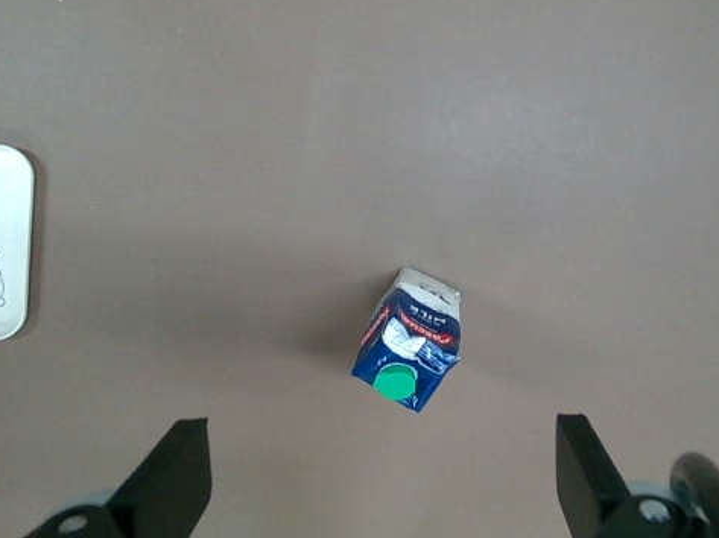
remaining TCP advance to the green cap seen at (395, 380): 307 millimetres
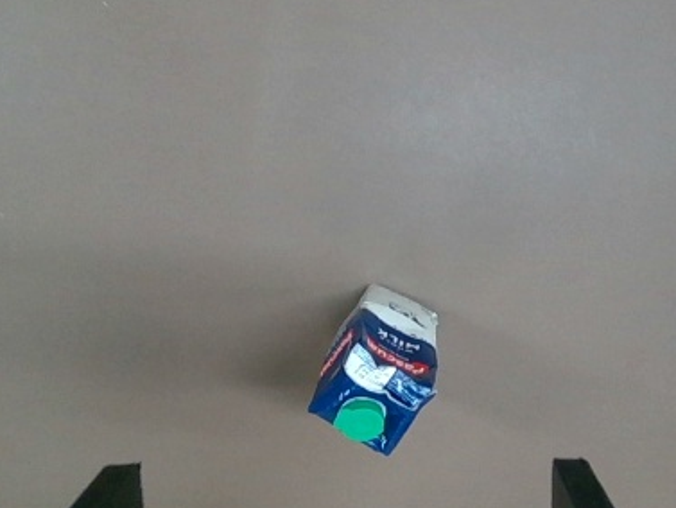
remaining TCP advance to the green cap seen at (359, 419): 305 millimetres
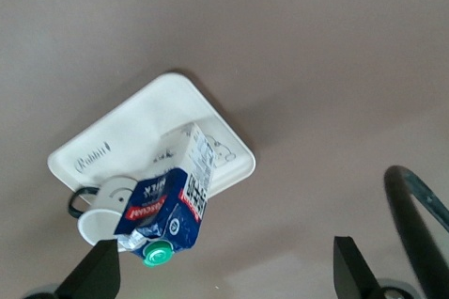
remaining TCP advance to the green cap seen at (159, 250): 240 millimetres
